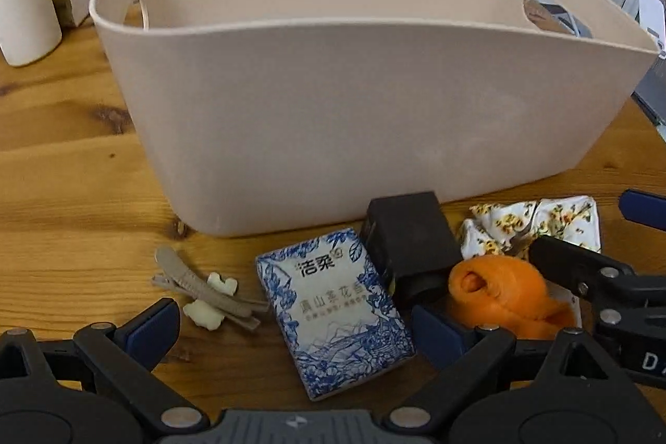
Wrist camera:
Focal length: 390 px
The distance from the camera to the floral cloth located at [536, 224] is one hundred sixty-two millimetres.
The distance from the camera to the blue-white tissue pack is one hundred forty-nine millimetres.
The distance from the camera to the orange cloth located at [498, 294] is one hundred twenty-seven millimetres.
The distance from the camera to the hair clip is one hundred sixty-five millimetres.
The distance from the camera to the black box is one hundred fifty-nine millimetres.
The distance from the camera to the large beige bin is one hundred twenty-six millimetres.
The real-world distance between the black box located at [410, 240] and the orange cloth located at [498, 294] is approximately forty-five millimetres.
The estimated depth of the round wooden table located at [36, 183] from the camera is two hundred seven millimetres.
